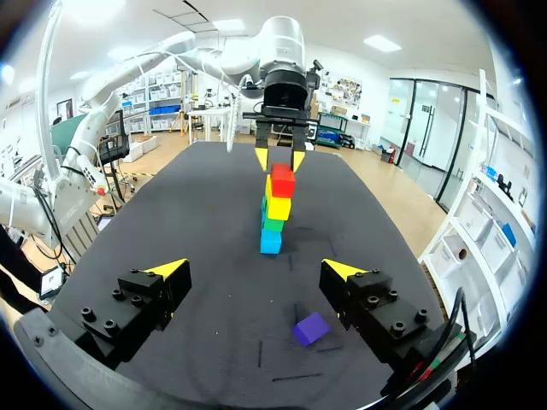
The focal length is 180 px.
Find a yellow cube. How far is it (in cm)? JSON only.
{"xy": [278, 207], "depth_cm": 26.6}
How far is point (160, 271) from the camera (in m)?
0.076
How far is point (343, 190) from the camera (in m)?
0.500
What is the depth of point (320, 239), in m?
0.325
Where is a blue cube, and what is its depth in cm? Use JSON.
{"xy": [270, 238], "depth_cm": 27.7}
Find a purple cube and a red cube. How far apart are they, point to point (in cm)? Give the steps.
Purple cube: pixel (312, 328), depth ≈ 15.6 cm
Red cube: pixel (284, 181), depth ≈ 25.3 cm
Difference across the image ≈ 17.0 cm
Depth difference = 25.3 - 15.6 = 9.7 cm
Distance = √(difference across the image² + depth difference²) = √(17.0² + 9.7²) = 19.6 cm
